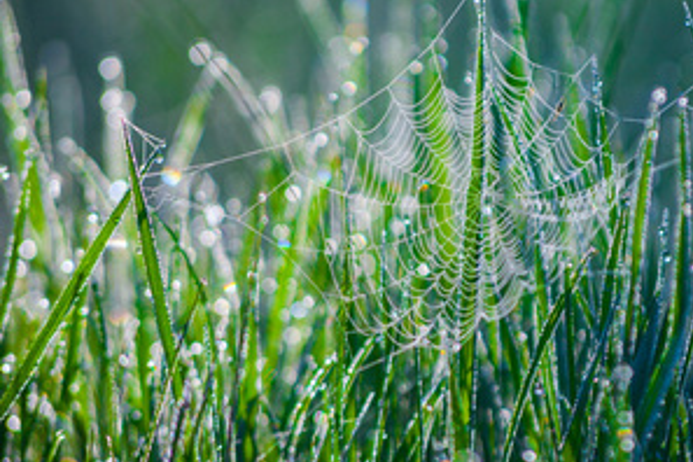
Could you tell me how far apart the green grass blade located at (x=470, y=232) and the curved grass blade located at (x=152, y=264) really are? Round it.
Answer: 5 centimeters
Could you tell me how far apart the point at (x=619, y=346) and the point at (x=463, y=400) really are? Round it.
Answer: 3 centimeters
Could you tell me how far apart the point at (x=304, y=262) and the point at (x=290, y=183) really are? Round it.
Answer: 3 centimeters
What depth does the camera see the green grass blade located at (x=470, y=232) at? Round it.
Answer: 28 centimeters
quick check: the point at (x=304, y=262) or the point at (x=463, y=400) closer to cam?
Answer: The point at (x=463, y=400)
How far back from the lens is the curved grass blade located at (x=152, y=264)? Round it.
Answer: 26 centimeters
